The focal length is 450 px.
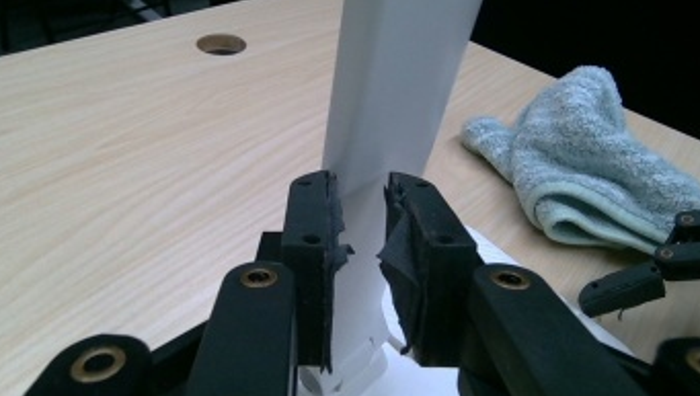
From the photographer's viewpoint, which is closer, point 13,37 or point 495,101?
point 495,101

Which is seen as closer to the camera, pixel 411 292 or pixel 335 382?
pixel 411 292

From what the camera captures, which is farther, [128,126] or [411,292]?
[128,126]

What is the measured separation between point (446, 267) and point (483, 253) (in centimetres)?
21.4

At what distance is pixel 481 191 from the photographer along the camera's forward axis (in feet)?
1.074

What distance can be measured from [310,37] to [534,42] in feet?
1.355

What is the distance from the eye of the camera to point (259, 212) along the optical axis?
0.279 metres

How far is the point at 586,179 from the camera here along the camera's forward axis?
28.7 cm

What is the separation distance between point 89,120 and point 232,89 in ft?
0.382

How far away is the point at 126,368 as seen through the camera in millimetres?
54

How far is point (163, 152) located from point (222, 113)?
0.064 m

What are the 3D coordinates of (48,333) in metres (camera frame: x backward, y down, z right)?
(-0.201, 0.064, -0.142)

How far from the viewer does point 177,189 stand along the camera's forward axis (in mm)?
281

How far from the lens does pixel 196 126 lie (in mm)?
332

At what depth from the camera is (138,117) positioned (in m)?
0.329

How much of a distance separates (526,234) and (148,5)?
1.919 m

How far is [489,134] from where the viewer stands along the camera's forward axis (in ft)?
1.115

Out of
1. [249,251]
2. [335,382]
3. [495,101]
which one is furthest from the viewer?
[495,101]

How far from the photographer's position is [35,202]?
25.5 centimetres

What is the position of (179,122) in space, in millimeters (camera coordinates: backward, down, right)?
(-334, -58, -131)

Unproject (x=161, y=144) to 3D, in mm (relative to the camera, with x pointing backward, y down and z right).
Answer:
(-311, -38, -136)

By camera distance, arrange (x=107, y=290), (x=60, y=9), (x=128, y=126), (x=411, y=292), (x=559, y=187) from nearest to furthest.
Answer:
(x=411, y=292) → (x=107, y=290) → (x=559, y=187) → (x=128, y=126) → (x=60, y=9)

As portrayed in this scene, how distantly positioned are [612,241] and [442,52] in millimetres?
241
